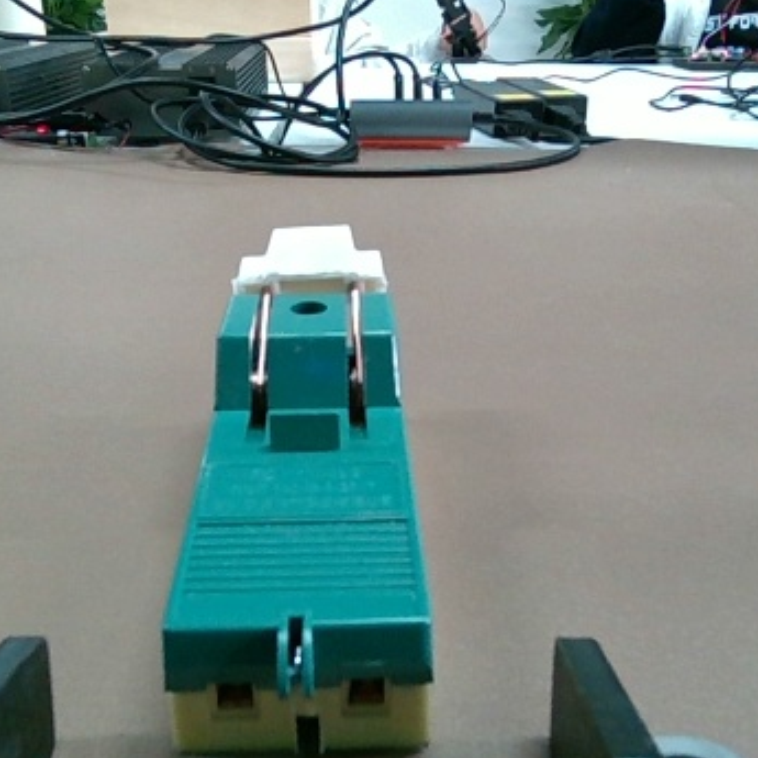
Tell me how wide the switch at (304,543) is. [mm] ~42 mm
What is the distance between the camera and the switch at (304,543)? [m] ~0.152 m
